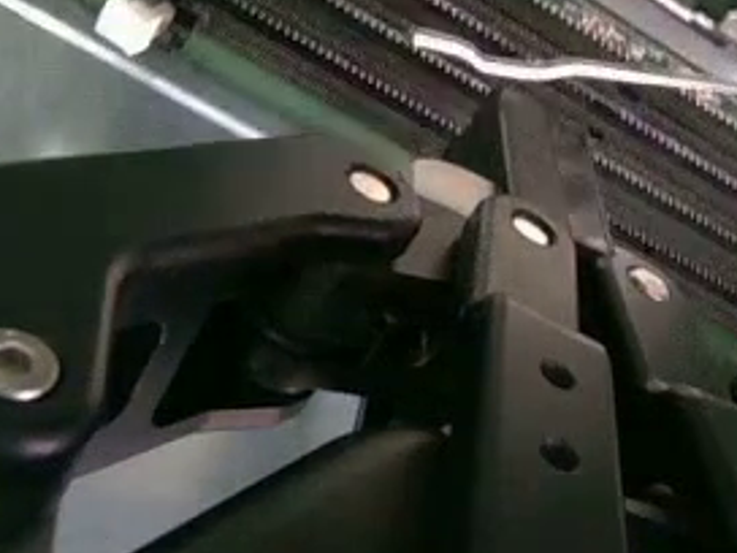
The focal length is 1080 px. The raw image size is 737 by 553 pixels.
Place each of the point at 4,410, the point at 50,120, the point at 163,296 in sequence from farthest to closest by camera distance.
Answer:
the point at 50,120, the point at 163,296, the point at 4,410

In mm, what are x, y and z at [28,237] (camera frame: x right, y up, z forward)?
(-26, 3, 83)

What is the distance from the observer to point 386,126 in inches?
7.79

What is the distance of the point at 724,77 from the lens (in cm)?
17.8

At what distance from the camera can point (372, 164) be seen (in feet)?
0.38

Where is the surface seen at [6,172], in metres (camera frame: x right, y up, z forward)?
(-0.029, 0.009, 0.088)

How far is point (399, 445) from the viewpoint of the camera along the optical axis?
0.288 ft

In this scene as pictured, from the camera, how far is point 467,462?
0.262 feet

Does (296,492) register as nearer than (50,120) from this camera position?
Yes

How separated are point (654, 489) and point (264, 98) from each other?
12.2 centimetres

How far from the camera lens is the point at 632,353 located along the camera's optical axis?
10.9cm

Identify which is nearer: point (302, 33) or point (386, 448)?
point (386, 448)

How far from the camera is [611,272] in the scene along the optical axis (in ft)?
0.40

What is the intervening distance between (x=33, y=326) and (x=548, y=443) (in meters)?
0.04

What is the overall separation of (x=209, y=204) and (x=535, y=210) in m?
0.04

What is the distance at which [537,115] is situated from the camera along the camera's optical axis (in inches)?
5.83

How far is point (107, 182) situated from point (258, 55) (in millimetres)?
104

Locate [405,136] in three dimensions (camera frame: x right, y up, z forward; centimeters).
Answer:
(0.7, 2.6, 19.9)

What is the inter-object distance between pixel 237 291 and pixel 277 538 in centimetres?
3.2

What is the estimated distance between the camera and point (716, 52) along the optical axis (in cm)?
17.4

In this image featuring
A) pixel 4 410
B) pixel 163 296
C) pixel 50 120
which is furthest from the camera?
pixel 50 120

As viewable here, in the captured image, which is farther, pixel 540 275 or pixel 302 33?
pixel 302 33
